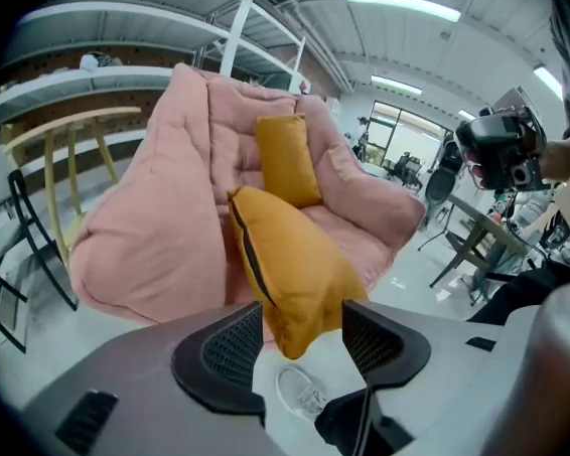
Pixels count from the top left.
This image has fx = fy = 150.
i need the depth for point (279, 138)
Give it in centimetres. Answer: 45.6 centimetres.
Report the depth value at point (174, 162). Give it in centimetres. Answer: 21.8 centimetres.
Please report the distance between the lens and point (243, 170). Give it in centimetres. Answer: 52.0 centimetres.
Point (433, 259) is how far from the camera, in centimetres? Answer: 117.4 centimetres.
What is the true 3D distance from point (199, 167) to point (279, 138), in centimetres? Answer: 27.6 centimetres.
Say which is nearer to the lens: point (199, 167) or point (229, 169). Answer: Point (199, 167).
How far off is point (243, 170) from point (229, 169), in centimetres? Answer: 6.3 centimetres.
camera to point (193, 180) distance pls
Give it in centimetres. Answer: 24.1 centimetres.
